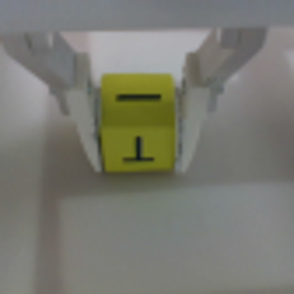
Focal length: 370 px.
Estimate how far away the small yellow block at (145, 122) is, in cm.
16.4
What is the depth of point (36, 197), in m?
0.16
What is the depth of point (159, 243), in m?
0.15
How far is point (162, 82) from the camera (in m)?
0.17
